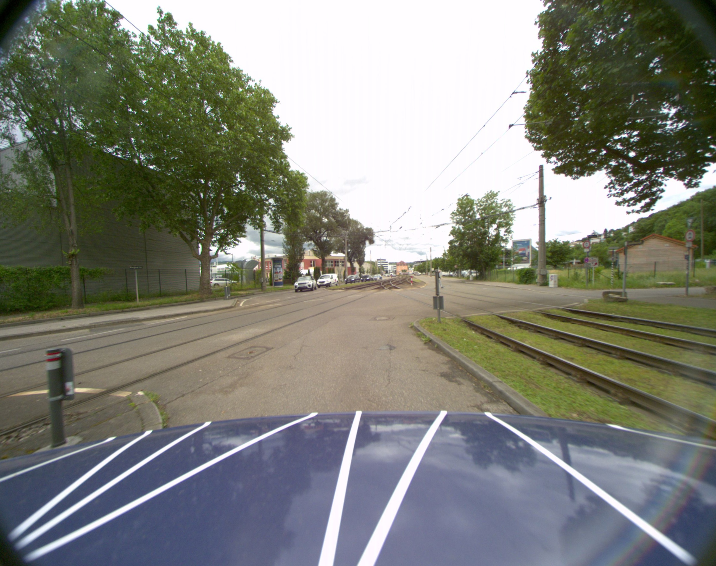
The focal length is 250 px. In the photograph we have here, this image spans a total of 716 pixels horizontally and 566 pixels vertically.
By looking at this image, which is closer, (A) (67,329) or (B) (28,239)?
(A) (67,329)

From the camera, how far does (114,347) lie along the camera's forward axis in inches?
261

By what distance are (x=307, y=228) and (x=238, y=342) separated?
36.2 meters

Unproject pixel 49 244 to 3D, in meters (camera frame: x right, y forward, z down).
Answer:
(-22.18, 17.98, -2.95)

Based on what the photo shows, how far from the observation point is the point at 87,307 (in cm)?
1560

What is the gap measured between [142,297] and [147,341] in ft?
62.4

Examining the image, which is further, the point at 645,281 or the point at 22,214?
the point at 645,281

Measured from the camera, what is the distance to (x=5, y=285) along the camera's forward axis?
1432cm

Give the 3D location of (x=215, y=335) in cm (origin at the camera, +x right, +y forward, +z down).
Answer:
(-434, 759, 151)

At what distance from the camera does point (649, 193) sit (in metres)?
13.1

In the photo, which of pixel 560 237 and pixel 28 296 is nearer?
pixel 28 296

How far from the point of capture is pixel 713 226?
75.5 meters

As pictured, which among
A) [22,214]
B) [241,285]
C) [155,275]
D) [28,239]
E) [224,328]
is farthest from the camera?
[241,285]

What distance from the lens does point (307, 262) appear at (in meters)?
66.9

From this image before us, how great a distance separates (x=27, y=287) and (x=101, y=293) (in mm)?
6083

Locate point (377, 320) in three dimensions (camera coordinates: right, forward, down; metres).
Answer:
(0.56, 7.92, 1.09)

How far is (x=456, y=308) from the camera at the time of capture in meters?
10.1

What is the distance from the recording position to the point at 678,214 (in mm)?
73734

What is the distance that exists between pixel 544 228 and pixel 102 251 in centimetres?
3814

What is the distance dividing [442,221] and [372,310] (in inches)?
724

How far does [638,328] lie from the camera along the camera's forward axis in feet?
21.7

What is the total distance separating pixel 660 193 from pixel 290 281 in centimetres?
4343

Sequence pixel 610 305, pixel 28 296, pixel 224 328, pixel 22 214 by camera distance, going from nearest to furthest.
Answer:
pixel 224 328
pixel 610 305
pixel 22 214
pixel 28 296
